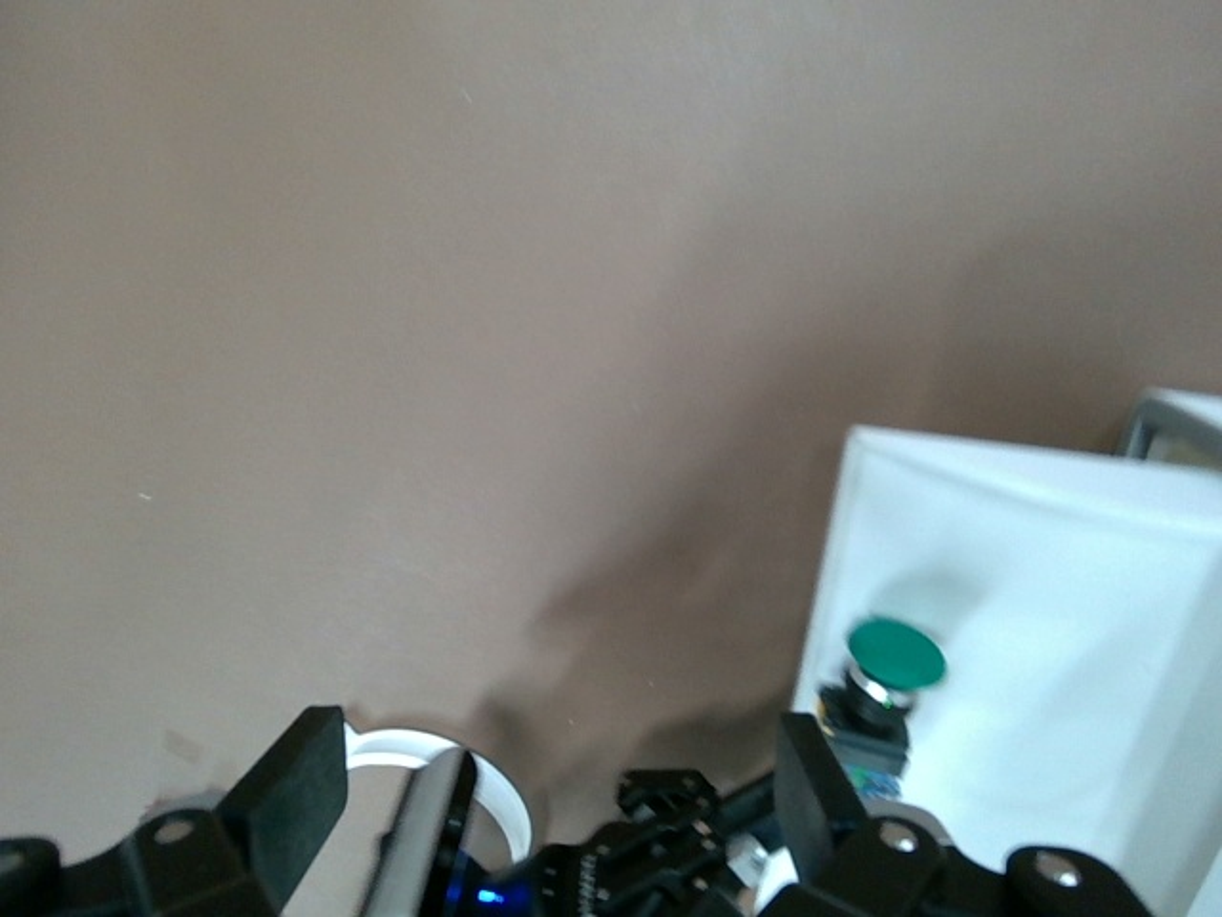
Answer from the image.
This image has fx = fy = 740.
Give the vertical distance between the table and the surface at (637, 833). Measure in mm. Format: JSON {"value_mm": 120}
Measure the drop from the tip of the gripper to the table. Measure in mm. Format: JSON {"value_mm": 233}
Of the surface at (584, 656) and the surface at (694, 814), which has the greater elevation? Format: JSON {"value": "surface at (694, 814)"}
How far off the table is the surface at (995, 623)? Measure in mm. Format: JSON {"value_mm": 69}
